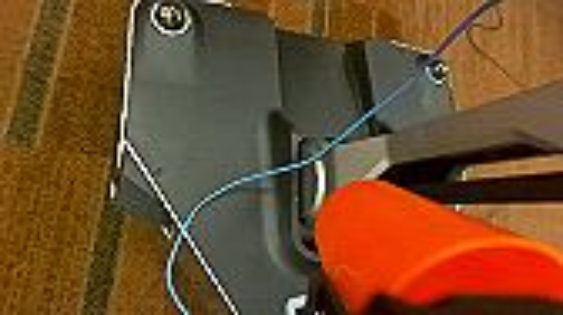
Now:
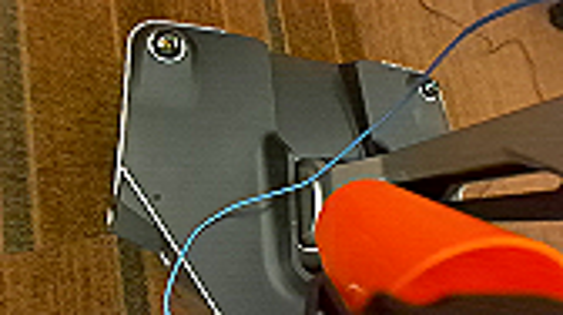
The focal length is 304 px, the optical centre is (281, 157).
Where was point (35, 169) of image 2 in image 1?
[56, 77]
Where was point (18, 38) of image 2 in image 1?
out of view
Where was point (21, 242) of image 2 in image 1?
[23, 138]
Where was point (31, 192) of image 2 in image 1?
[46, 96]
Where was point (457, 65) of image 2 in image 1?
hidden
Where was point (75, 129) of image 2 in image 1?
[104, 51]
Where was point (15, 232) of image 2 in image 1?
[19, 126]
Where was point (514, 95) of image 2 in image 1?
hidden
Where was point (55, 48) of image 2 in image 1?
out of view
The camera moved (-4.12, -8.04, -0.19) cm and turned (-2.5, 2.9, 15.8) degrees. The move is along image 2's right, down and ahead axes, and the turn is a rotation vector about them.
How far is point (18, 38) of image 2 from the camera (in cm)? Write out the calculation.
Match in image 1: out of view, so can't triangulate
Estimated depth ~ 62.3 cm
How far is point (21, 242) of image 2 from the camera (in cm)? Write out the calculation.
Match in image 1: (23, 138)
Lens distortion: small
Corrected for the turn = (23, 138) rotated by (2.5, -2.9, -15.8) degrees = (-1, 200)
Shift in y = 200 - 242 = -42 px
Pixels from centre = 200 - 157 = 43 px
Depth = (focal length * move down - pixels from centre * move ahead) / shift = (304 * (-8.04) - 43 * (-0.19)) / (-42) = (-2444.16 - (-8.17)) / (-42) = -2435.99 / (-42) = 58.0 cm
